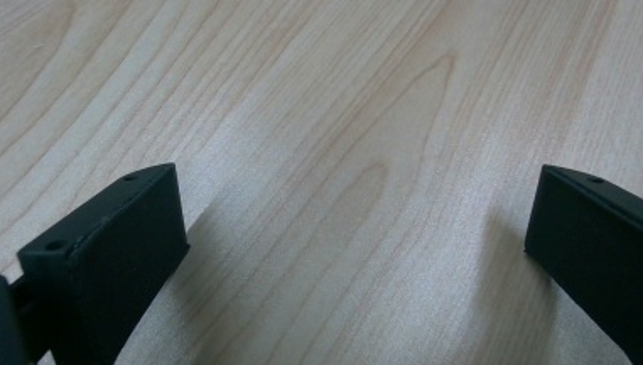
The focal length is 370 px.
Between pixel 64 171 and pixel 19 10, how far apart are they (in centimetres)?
7.4

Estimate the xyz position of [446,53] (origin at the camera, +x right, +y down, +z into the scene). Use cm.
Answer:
(4.3, -4.4, 12.3)

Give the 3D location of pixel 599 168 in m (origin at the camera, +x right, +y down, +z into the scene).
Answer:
(0.082, -0.004, 0.106)

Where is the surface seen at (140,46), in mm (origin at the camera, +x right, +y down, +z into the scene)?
(-62, -47, 125)

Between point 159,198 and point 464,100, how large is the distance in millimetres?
93

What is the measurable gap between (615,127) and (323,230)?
3.79 inches

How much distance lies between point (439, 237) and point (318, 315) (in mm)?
38

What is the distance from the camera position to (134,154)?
0.109 meters

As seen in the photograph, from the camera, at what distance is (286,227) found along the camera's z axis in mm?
99

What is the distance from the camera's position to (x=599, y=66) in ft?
0.395

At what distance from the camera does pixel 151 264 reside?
0.076 meters

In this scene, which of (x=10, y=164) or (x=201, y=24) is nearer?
(x=10, y=164)

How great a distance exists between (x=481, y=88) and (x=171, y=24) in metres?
0.109

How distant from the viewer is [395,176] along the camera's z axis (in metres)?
0.105

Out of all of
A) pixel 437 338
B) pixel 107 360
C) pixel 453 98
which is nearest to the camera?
pixel 107 360

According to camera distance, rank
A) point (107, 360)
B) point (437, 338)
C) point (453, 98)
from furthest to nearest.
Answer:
1. point (453, 98)
2. point (437, 338)
3. point (107, 360)

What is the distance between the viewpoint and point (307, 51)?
12.4cm

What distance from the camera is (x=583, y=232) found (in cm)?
7.1

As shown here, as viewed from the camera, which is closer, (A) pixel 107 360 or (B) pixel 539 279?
(A) pixel 107 360

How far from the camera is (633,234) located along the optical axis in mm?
61

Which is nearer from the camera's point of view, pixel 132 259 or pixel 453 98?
pixel 132 259

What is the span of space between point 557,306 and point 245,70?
0.369 feet

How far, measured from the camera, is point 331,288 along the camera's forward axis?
0.305 ft
